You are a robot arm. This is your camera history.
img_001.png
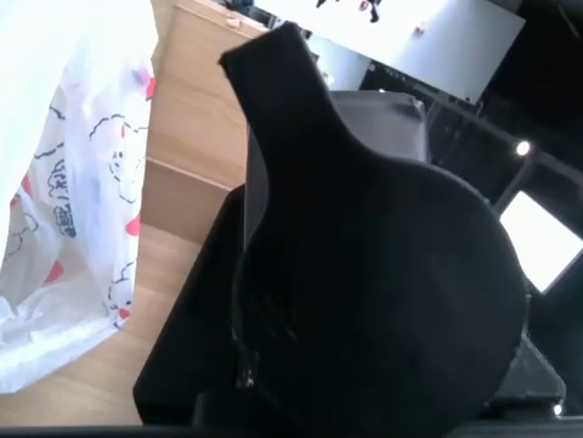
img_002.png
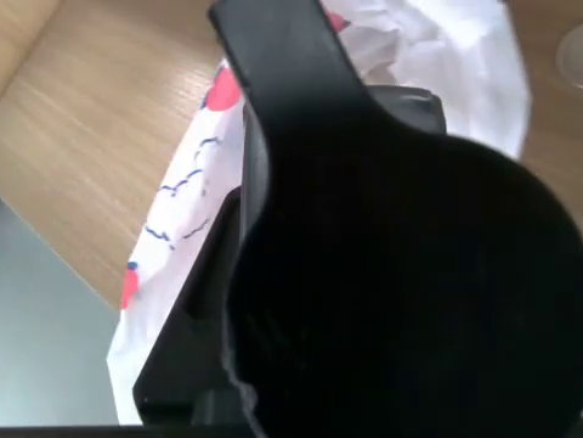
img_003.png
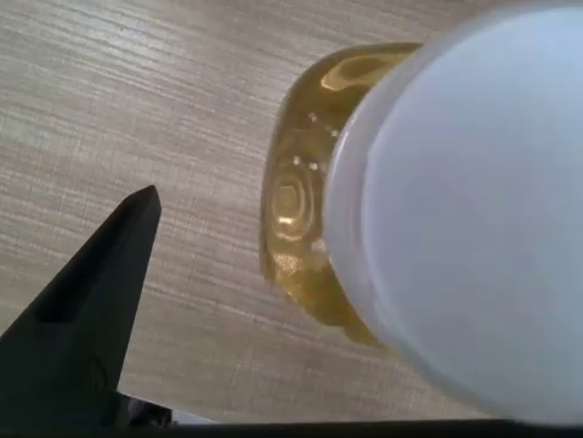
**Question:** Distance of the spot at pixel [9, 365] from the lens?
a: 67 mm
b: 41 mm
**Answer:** a

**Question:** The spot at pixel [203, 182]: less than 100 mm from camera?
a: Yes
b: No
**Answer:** b

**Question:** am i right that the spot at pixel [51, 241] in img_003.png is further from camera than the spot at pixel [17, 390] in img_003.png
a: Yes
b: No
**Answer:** a

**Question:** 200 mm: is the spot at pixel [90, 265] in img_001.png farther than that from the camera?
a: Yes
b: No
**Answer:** a

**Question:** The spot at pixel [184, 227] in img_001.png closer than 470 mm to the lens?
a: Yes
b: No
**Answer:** b

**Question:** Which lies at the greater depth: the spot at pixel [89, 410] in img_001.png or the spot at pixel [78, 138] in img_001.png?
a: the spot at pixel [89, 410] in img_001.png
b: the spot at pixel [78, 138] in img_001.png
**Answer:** a

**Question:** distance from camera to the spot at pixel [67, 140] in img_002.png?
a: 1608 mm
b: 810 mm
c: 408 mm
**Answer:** c

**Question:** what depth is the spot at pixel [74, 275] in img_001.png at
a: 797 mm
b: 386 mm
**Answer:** b

